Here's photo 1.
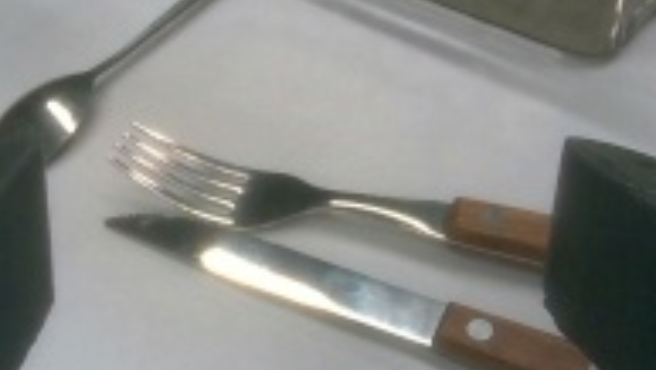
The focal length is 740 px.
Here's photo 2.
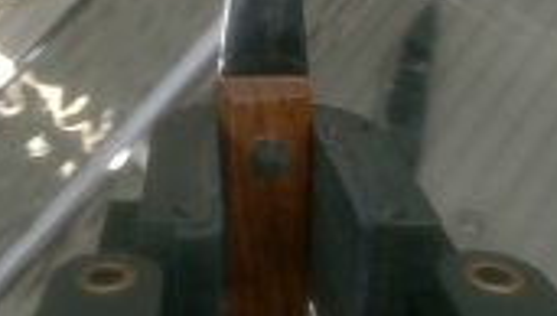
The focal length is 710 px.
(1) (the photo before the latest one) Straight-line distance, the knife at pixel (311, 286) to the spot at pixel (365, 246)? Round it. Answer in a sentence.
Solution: The segment joining the knife at pixel (311, 286) and the spot at pixel (365, 246) has a length of 2 centimeters.
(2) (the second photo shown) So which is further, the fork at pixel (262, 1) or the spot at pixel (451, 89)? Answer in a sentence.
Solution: Of the fork at pixel (262, 1) and the spot at pixel (451, 89), the one farther from the camera is the spot at pixel (451, 89).
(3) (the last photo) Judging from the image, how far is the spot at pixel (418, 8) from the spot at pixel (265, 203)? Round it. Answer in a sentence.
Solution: The distance separating the spot at pixel (418, 8) and the spot at pixel (265, 203) is roughly 21 centimeters.
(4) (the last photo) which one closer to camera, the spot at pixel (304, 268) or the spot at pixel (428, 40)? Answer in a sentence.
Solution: From the camera's viewpoint, the closer of the spot at pixel (304, 268) and the spot at pixel (428, 40) is the spot at pixel (304, 268).
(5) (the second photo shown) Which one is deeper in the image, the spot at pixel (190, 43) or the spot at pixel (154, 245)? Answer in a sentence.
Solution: From the camera's viewpoint, the farther of the spot at pixel (154, 245) and the spot at pixel (190, 43) is the spot at pixel (190, 43).
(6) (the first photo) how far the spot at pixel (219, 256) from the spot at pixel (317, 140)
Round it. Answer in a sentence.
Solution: Taking depth into account, the spot at pixel (219, 256) and the spot at pixel (317, 140) are 6 centimeters apart.
